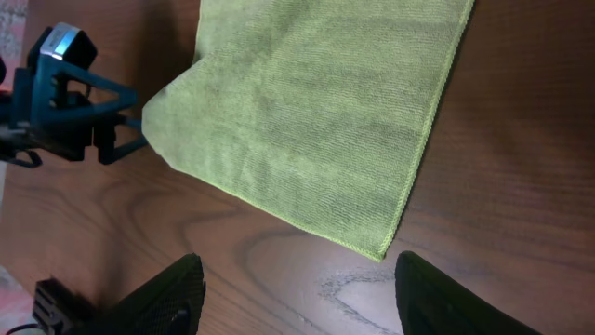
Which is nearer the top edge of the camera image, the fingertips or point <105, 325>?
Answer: the fingertips
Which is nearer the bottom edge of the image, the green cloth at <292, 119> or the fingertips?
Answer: the fingertips
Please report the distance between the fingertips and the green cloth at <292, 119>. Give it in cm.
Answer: 18.3 cm
